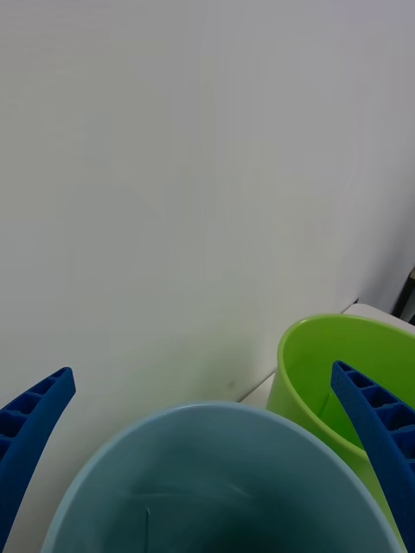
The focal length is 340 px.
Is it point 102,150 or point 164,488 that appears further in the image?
point 164,488

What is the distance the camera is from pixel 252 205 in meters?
0.319

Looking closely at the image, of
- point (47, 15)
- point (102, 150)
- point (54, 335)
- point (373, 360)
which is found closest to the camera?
point (47, 15)

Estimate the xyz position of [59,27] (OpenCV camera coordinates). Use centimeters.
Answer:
(-6.6, -11.4, 15.2)

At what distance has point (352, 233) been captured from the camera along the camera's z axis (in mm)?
560

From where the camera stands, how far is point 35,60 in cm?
15.1

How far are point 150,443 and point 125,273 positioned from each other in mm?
113

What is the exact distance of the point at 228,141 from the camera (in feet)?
0.854

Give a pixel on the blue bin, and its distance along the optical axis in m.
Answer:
(216, 484), 0.246 m

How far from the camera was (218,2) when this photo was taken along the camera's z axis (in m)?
0.204

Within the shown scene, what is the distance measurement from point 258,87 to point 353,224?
350 millimetres

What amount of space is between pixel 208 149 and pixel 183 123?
1.26 inches

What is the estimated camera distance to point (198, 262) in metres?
0.296

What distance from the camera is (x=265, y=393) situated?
1.727 feet

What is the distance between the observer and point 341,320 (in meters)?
0.328

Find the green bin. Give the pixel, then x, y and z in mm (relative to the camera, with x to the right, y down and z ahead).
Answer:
(309, 366), at (107, 92, 351)

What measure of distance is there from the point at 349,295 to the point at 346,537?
1.930 feet

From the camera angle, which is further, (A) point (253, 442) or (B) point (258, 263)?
(B) point (258, 263)

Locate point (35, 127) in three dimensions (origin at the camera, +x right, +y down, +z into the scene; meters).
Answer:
(-0.082, -0.073, 0.162)
